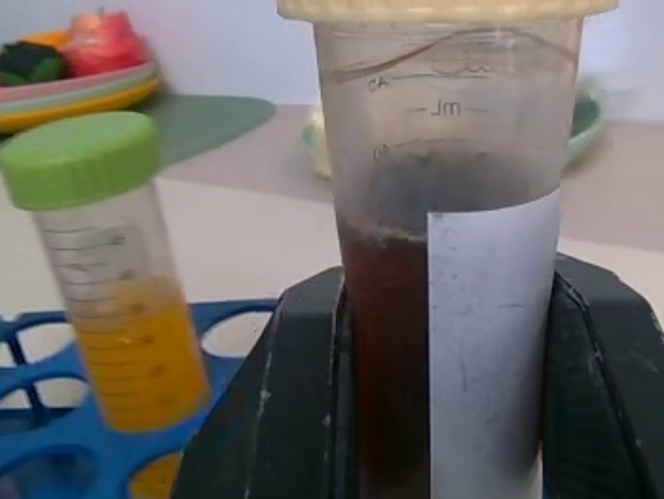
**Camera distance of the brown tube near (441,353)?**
2.9 in or so.

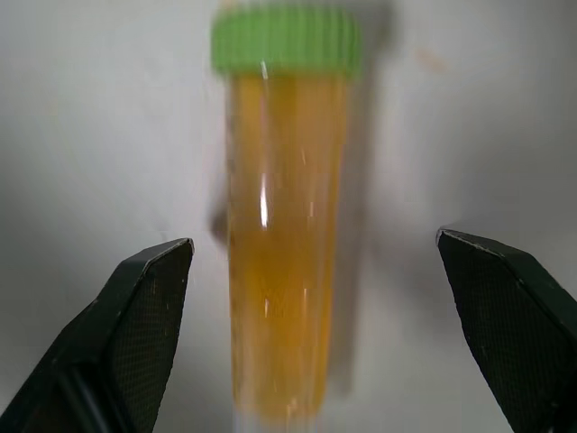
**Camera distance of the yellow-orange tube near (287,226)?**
3.4 in or so.

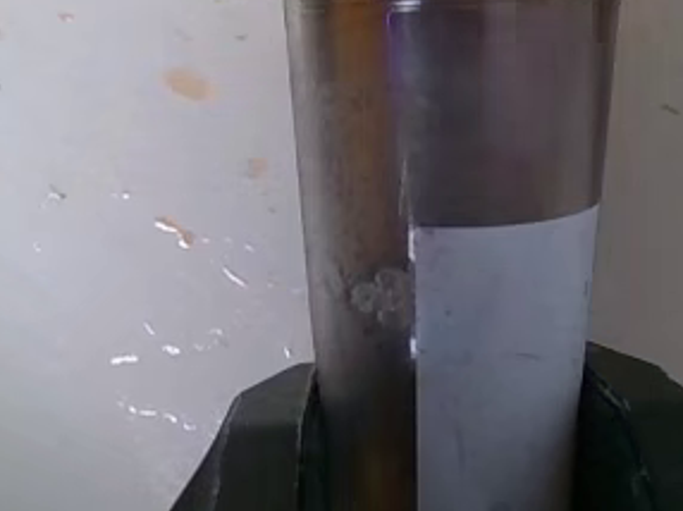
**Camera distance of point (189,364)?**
4.2 in or so.

